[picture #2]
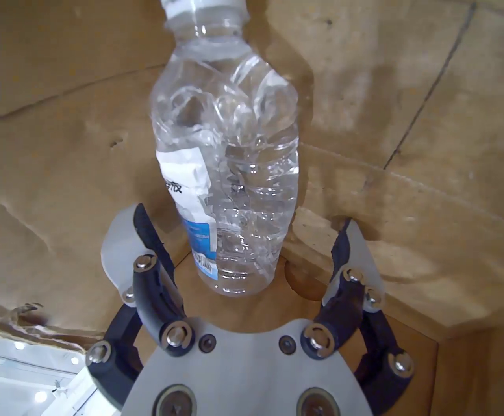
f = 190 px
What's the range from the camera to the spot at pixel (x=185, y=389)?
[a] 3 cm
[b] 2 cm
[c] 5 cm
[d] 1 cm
[c] 5 cm
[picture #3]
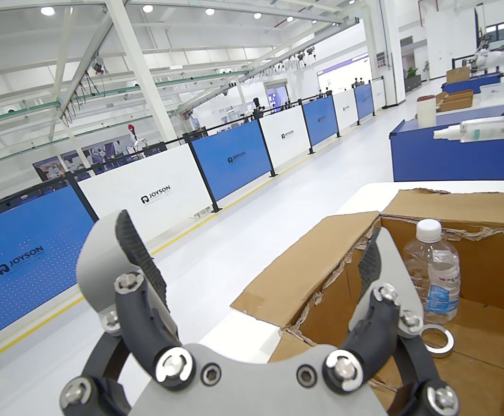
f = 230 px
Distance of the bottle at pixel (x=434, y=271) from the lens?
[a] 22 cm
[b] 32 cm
[b] 32 cm
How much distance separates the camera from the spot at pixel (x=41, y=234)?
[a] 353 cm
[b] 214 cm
[b] 214 cm
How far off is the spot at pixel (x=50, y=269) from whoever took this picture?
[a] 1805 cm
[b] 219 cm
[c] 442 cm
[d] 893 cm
[b] 219 cm
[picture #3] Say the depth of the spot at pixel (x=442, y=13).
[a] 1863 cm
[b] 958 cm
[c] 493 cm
[b] 958 cm
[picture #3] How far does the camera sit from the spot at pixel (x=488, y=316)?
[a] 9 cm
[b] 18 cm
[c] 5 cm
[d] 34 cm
[d] 34 cm
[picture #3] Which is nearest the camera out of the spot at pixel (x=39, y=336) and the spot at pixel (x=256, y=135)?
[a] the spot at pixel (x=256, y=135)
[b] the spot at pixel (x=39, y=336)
[b] the spot at pixel (x=39, y=336)
